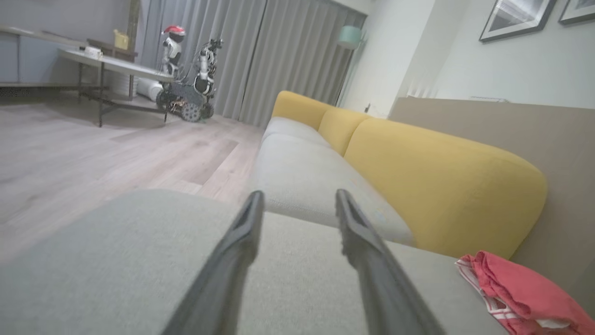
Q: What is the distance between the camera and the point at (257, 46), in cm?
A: About 331 cm from the camera.
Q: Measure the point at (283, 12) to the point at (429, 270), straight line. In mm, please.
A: Around 3771 mm.
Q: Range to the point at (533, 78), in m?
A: It's about 1.08 m away.
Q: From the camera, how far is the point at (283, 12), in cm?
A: Close to 320 cm.
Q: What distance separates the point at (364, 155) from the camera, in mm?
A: Somewhere near 1397 mm.
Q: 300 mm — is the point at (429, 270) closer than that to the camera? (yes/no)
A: No.
